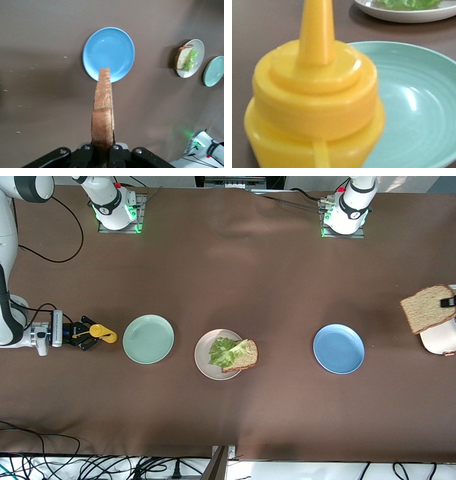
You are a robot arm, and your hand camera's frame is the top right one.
> What's the camera depth reading for the bottle near x=315, y=142?
86 mm
> How much distance separates the camera from pixel x=332, y=76?
85 mm
> distance the bottle near x=315, y=142 and pixel x=422, y=27
393 mm
> From the camera's point of view, is pixel x=422, y=27 more than 600 mm away?
no
> distance from pixel x=321, y=33 to pixel x=260, y=99?
24 mm
> Of pixel x=255, y=58 and pixel x=260, y=99, which lies nearer to the camera?
pixel x=260, y=99
> Distance, pixel x=332, y=76 to pixel x=296, y=167?
26 mm
> I'd like the distance from the camera to pixel x=321, y=33.
86 mm
